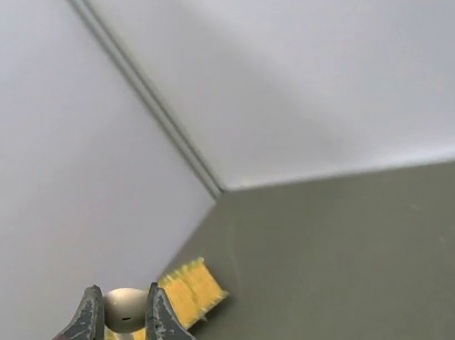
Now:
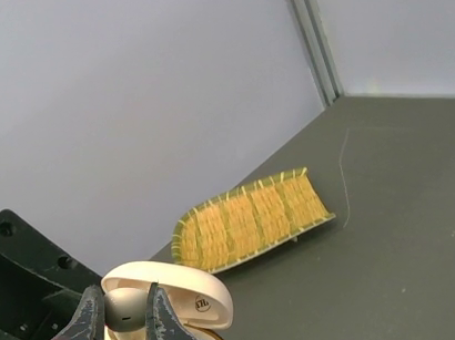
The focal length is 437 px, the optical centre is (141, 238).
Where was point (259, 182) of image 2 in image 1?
[168, 277]
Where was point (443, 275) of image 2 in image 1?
[311, 323]
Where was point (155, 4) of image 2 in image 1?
[54, 152]
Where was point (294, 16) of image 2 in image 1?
[170, 138]
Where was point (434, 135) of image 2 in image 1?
[291, 213]
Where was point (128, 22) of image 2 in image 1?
[33, 170]
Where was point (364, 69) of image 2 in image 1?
[234, 169]
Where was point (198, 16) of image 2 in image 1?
[91, 154]
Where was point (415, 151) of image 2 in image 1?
[280, 228]
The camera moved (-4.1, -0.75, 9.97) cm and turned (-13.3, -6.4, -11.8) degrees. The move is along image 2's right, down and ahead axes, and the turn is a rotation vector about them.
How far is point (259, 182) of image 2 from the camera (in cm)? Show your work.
Same point in image 1: (168, 277)
Lens distortion: small
Corrected for the turn = (168, 277) rotated by (13.3, 6.4, 11.8) degrees = (219, 185)
Parallax in x = 219 − 259 = -40 px
Pixels from centre = 219 − 141 = 78 px
Depth = (focal length × move right − pixels from centre × move ahead) ÷ parallax = (437 × (-4.1) − 78 × 9.97) ÷ (-40) = (-1791.7 − 777.66) ÷ (-40) = -2569.36 ÷ (-40) = 64.2 cm
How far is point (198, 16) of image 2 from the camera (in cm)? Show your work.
Same point in image 1: (91, 154)
Lens distortion: small
Corrected for the turn = (91, 154) rotated by (13.3, 6.4, 11.8) degrees = (168, 39)
Parallax in x = 168 − 198 = -30 px
Pixels from centre = 168 − 141 = 27 px
Depth = (focal length × move right − pixels from centre × move ahead) ÷ parallax = (437 × (-4.1) − 27 × 9.97) ÷ (-30) = (-1791.7 − 269.19) ÷ (-30) = -2060.89 ÷ (-30) = 68.7 cm
